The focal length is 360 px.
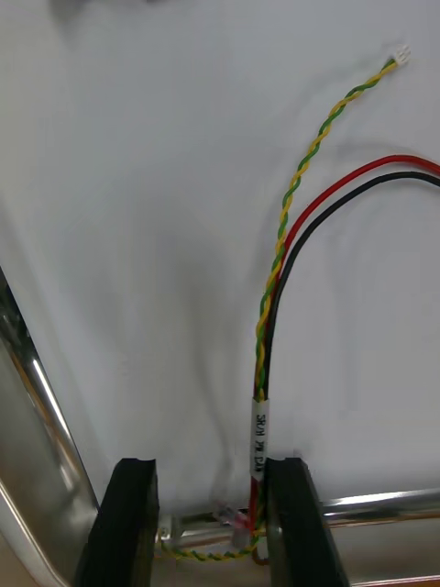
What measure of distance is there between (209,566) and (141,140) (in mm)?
172

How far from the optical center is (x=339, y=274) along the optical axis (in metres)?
0.121

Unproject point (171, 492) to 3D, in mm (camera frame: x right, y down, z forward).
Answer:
(-18, 90, 161)

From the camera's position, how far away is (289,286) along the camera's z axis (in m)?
0.123

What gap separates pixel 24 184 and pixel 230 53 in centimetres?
7.2

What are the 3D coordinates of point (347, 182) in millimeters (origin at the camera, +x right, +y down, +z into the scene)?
(41, -34, 110)

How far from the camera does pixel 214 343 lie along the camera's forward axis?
5.21 inches

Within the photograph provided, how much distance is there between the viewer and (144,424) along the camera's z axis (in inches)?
5.78

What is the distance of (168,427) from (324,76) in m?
0.134

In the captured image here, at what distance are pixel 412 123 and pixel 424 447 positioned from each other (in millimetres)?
125

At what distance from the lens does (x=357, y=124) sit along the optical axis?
0.104m

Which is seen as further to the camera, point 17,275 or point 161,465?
point 161,465

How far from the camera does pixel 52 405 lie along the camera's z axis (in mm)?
142

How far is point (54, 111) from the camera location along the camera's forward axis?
10.4 cm

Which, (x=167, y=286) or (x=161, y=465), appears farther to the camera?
(x=161, y=465)

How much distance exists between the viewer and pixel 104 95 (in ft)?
0.337

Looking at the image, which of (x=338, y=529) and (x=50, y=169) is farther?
(x=338, y=529)
